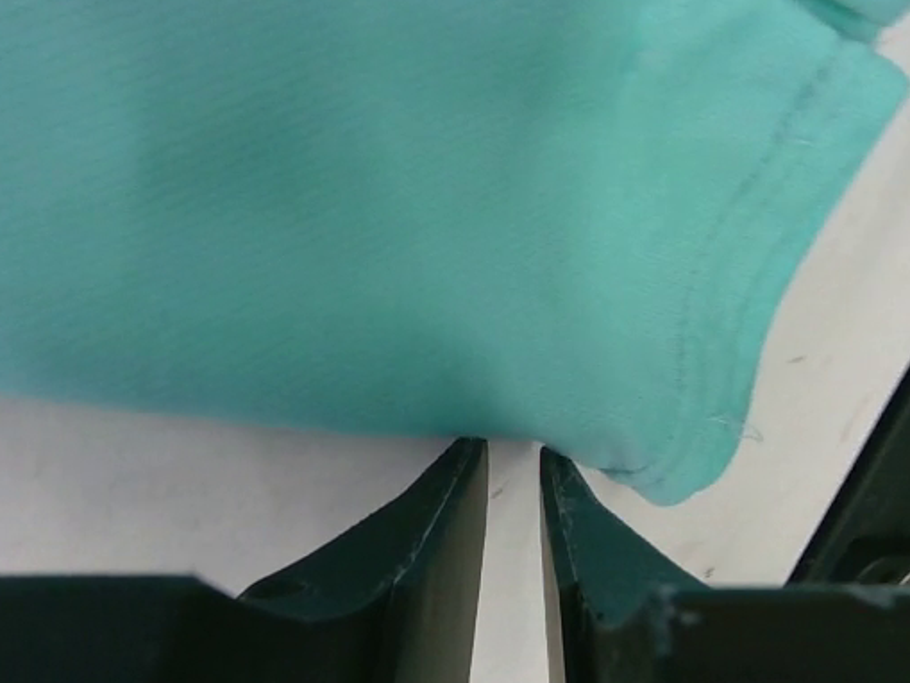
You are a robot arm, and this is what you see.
[INFO] distance, fingertips to the teal cloth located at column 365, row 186: 2.5 inches
